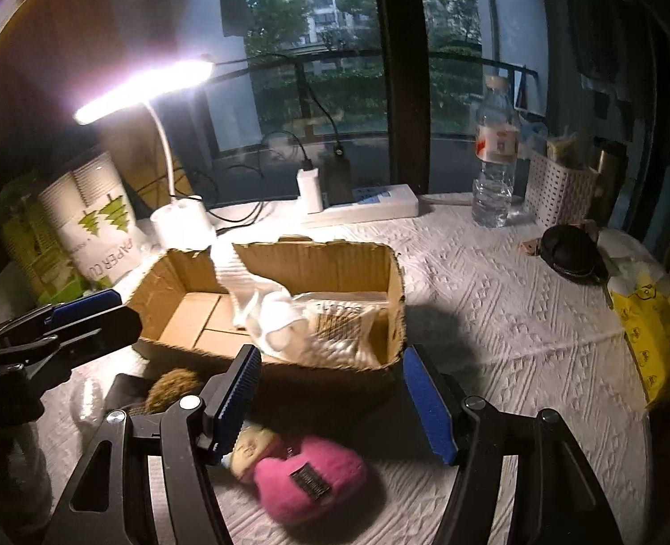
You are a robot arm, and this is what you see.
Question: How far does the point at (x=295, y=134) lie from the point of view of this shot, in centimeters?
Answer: 49.3 cm.

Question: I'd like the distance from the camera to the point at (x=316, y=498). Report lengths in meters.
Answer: 0.125 m.

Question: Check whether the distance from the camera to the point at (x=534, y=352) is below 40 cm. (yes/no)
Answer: Yes.

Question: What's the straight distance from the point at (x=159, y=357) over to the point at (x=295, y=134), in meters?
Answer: 0.460 m.

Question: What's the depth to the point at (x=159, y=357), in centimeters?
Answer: 21.5 cm.

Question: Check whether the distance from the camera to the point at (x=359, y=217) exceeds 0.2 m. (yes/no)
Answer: Yes.

